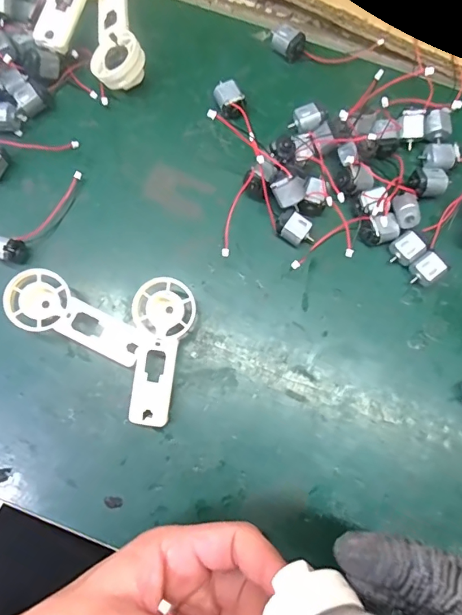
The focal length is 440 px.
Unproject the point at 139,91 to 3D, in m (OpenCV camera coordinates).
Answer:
(-0.072, -0.171, 0.351)

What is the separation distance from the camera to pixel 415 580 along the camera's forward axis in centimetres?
17.7

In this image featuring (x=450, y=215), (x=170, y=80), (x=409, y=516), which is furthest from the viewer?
(x=170, y=80)

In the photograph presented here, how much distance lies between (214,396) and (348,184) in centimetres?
17.5

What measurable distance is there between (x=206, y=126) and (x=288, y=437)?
238 millimetres

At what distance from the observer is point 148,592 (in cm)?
21.3

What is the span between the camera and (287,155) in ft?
1.02

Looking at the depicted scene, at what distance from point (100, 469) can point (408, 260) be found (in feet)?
0.82

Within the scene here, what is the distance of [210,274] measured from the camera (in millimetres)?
321

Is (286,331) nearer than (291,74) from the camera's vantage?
Yes

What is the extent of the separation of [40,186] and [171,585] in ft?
0.92

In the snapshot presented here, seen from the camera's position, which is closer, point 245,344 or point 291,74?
point 245,344

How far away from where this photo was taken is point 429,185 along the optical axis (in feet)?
1.03

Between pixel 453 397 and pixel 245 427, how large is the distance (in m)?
0.14

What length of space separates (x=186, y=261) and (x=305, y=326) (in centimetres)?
9.7

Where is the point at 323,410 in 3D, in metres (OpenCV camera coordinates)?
(0.062, 0.069, 0.299)

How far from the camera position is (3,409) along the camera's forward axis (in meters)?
0.30

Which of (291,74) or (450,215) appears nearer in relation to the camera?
(450,215)

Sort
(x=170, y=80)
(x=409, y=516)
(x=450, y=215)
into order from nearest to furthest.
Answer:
(x=409, y=516) → (x=450, y=215) → (x=170, y=80)

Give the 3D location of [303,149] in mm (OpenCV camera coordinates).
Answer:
(52, -114, 320)

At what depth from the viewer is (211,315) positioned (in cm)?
31.5

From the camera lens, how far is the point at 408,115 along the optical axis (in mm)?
324

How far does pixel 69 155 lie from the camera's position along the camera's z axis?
33.5 cm
